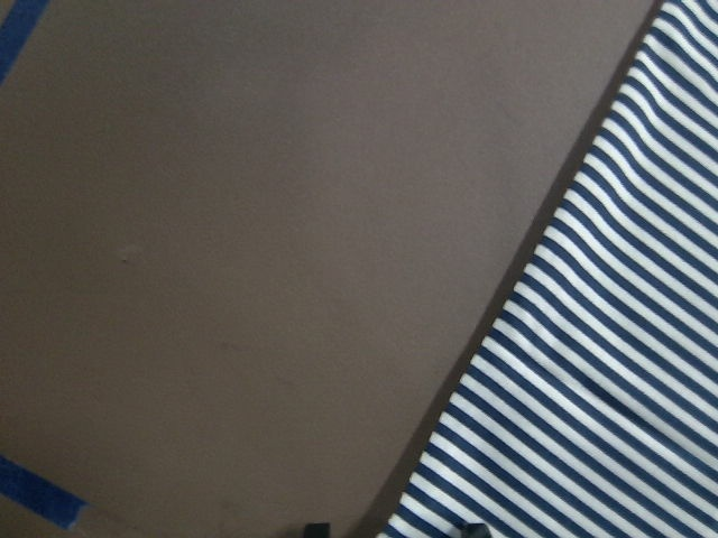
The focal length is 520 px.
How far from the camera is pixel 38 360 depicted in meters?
0.168

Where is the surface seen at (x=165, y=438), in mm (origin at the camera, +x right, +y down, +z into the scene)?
(-61, 53, 165)

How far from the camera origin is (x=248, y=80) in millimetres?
173

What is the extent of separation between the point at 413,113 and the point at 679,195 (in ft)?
0.315

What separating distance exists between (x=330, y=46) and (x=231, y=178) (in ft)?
0.180

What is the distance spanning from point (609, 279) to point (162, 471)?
159 millimetres

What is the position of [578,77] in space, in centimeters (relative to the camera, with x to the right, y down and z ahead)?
(7.3, -6.5, 17.3)

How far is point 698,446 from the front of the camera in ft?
0.565

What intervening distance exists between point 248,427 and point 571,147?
139mm

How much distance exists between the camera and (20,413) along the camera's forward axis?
166mm

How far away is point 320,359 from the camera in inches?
6.57

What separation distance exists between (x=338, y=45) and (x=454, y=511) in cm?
15.8

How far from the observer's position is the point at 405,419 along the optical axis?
16.8 centimetres

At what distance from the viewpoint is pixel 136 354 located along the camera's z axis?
0.549ft

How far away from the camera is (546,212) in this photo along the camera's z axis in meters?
0.171

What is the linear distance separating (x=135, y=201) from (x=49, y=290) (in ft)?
0.131

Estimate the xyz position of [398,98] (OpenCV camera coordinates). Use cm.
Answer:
(1.3, -5.7, 17.2)

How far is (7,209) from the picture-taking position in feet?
0.560
